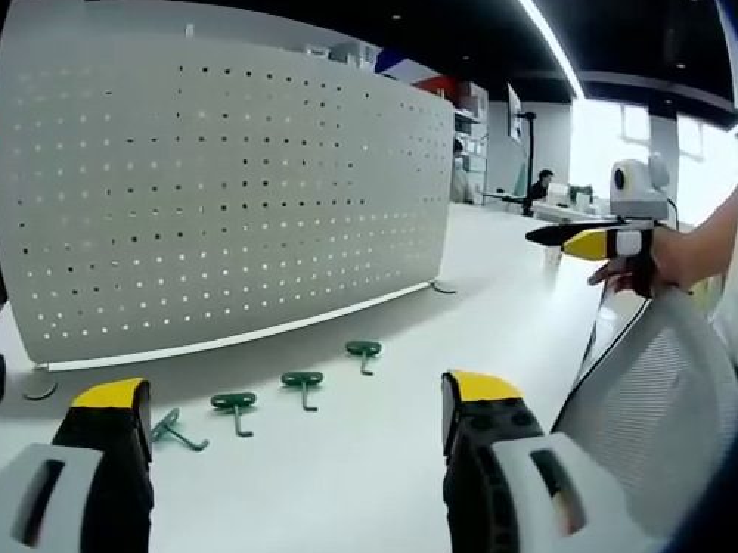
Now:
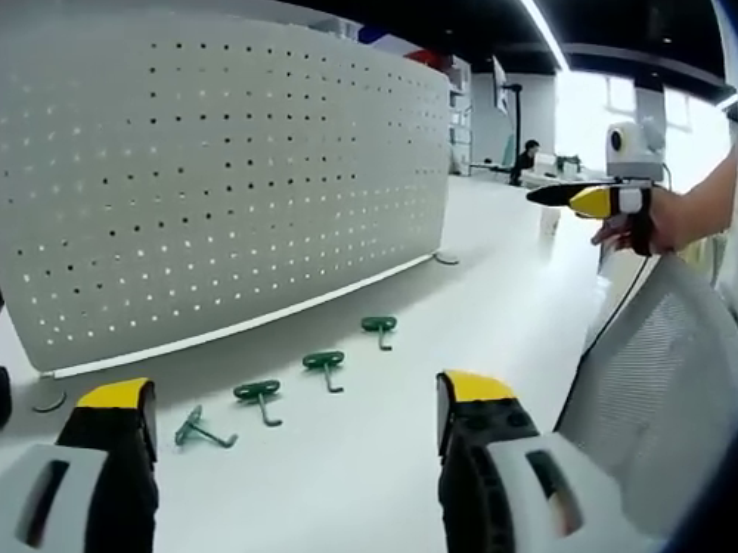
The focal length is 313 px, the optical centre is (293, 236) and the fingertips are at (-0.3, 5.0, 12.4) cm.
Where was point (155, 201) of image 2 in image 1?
[155, 214]
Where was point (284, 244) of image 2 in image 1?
[276, 264]
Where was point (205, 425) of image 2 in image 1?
[180, 428]
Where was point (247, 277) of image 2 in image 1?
[237, 294]
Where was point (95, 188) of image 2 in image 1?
[99, 197]
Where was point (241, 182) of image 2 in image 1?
[240, 201]
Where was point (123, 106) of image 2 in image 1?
[136, 121]
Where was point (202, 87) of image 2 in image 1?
[213, 109]
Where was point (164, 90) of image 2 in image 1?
[175, 110]
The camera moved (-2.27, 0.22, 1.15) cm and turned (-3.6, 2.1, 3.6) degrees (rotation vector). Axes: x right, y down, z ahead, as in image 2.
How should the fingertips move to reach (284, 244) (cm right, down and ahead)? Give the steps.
Same point in image 1: (276, 264)
Lens distortion: small
With the camera's turn undone = (276, 264) rotated by (3.6, -2.1, -3.6) degrees = (266, 246)
Parallax in x = 266 − 284 = -18 px
Pixels from centre = 266 − 293 = -27 px
Depth = (focal length × move right − pixels from centre × move ahead) / parallax = (313 × (-2.27) − (-27) × 1.15) / (-18) = (-710.51 − (-31.05)) / (-18) = -679.46 / (-18) = 37.7 cm
Right of the camera = (x − centre x) × depth / focal length = (284 − 293) × 37.7 / 313 = -1.1 cm
Down from the camera = (y − centre y) × depth / focal length = (244 − 236) × 37.7 / 313 = 1.0 cm
Offset = (right, down, depth) − fingertips = (-1.1, 1.0, 37.7) − (-0.3, 5.0, 12.4) = (-0.8, -4.0, 25.3) cm
Between the fingers? no
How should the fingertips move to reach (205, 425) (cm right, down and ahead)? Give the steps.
Same point in image 1: (180, 428)
Lens distortion: too large to triangulate
Estimated depth ≈ 23.3 cm
Right of the camera ≈ -7.9 cm
Down from the camera ≈ 16.9 cm
Offset = (right, down, depth) − fingertips = (-7.9, 16.9, 23.3) − (-0.3, 5.0, 12.4) = (-7.6, 11.9, 10.9) cm
Between the fingers? no
